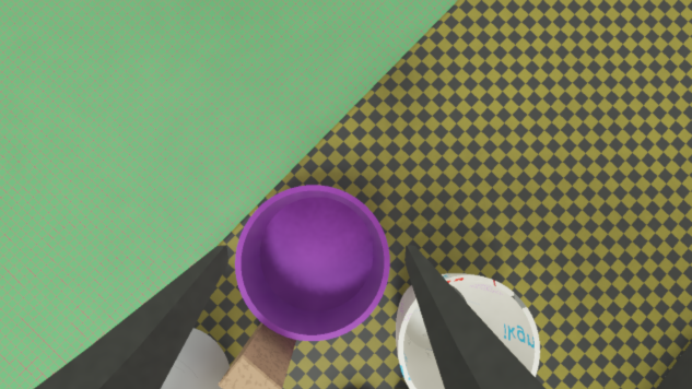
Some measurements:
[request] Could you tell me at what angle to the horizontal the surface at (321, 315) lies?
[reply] 87°
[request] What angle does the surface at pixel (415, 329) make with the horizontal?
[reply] 0°
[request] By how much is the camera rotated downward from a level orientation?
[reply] 85°
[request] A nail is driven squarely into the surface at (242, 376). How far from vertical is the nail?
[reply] 0°
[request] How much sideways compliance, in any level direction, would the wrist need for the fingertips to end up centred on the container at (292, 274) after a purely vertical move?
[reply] 1.0 cm
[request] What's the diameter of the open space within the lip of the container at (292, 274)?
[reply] 7.9 cm
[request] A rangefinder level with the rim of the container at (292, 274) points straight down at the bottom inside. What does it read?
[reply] 4.0 cm
